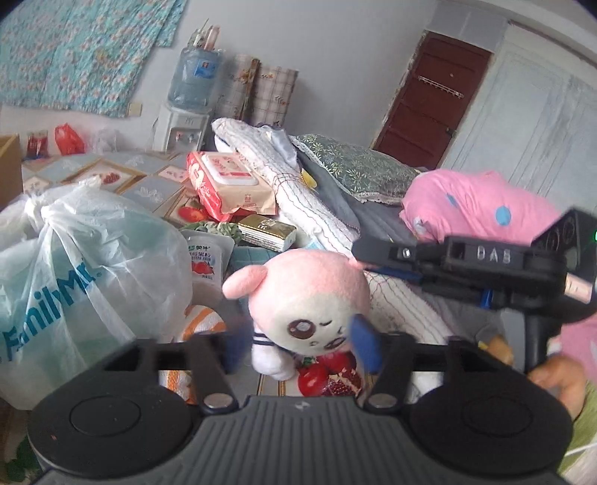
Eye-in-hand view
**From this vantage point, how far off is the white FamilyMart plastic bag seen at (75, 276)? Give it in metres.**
approximately 0.128 m

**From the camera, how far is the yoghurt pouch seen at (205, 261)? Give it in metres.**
approximately 0.240 m

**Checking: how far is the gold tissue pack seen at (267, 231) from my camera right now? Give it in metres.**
approximately 0.344 m

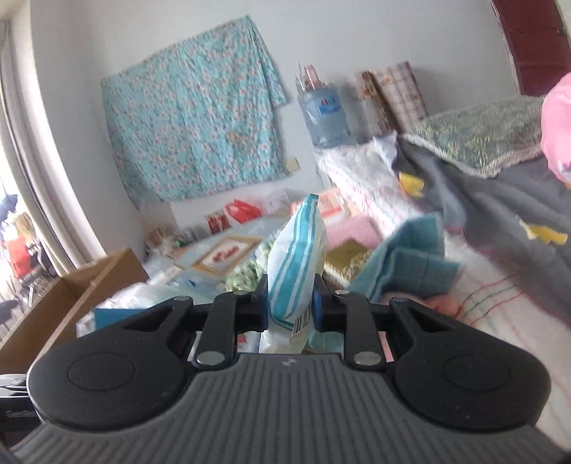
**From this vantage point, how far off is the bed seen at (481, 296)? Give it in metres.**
approximately 0.180 m

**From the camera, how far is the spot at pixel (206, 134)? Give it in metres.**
approximately 1.598 m

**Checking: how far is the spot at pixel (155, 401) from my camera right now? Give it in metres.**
approximately 0.038 m

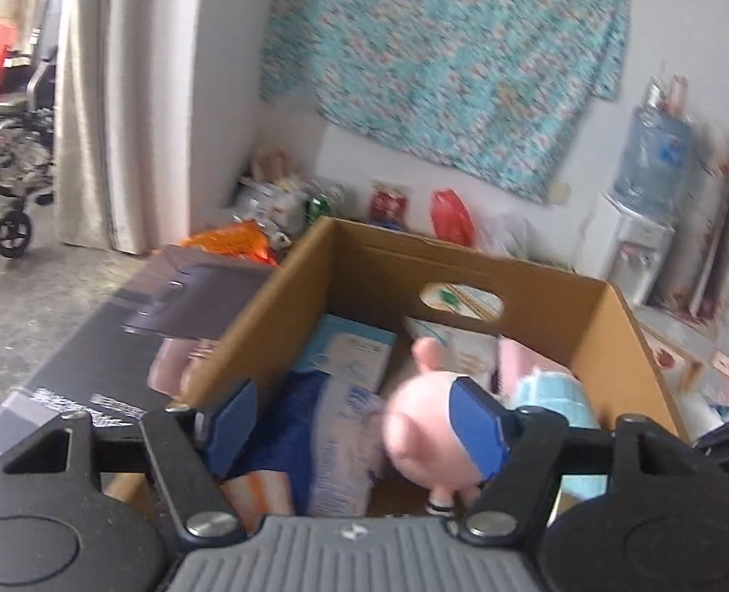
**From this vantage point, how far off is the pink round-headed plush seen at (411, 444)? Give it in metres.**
approximately 0.258 m

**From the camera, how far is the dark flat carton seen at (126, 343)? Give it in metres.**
approximately 0.440 m

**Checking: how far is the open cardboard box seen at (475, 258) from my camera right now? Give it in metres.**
approximately 0.410 m

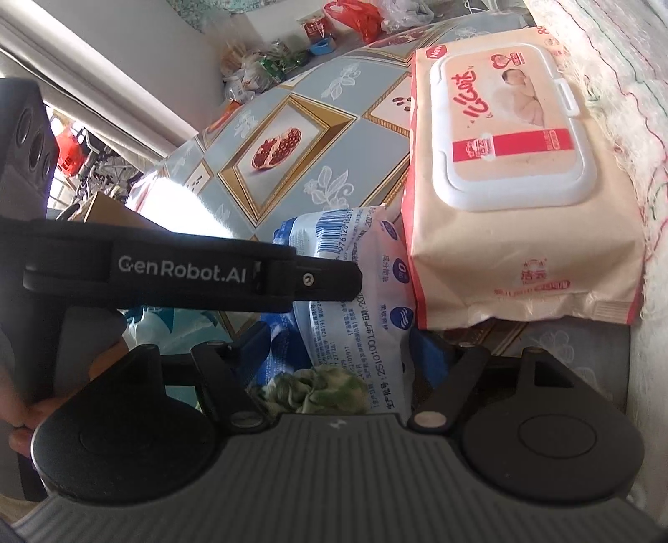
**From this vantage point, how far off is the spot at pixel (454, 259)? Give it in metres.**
approximately 0.115 m

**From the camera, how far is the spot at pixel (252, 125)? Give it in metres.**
approximately 0.339 m

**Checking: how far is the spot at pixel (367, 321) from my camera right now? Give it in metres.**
approximately 0.116 m

